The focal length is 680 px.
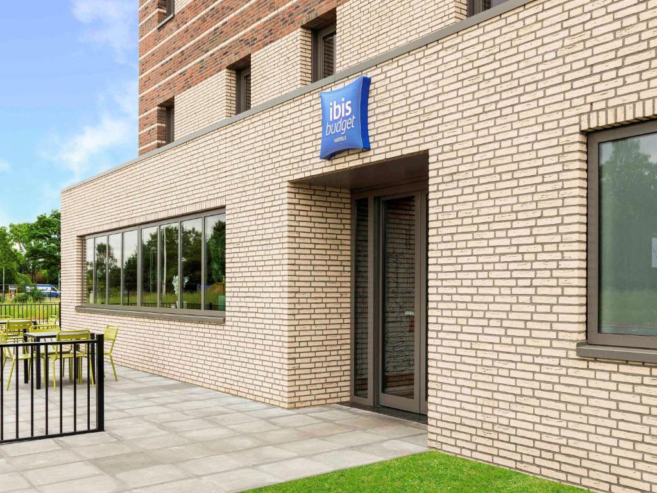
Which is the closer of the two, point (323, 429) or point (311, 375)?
point (323, 429)

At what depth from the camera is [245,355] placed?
9.84 m

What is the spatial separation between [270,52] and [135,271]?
5.27 m

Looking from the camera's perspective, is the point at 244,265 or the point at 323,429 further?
the point at 244,265

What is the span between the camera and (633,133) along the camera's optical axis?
5180 millimetres

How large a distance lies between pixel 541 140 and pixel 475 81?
3.25ft

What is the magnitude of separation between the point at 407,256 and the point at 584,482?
3808mm

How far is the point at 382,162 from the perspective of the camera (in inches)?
294

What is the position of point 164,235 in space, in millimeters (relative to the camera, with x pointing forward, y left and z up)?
(12758, 3075, 211)

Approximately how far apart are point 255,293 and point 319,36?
4.48 m

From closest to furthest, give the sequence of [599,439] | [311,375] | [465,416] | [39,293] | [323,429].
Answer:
[599,439] < [465,416] < [323,429] < [311,375] < [39,293]

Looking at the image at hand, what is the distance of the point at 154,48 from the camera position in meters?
16.0

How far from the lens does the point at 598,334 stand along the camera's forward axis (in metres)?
5.32

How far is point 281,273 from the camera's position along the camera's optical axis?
9133mm

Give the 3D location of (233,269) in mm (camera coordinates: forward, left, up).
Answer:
(10305, 1434, -355)

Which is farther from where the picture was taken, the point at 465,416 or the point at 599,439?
the point at 465,416

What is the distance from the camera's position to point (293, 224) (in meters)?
9.11

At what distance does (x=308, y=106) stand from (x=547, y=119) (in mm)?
3730

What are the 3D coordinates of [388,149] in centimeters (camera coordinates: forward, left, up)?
(731, -65, 104)

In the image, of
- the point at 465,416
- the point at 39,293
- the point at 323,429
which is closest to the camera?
the point at 465,416

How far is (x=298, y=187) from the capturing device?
9.14 meters

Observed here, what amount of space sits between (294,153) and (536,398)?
183 inches

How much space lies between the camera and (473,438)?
6.20 metres
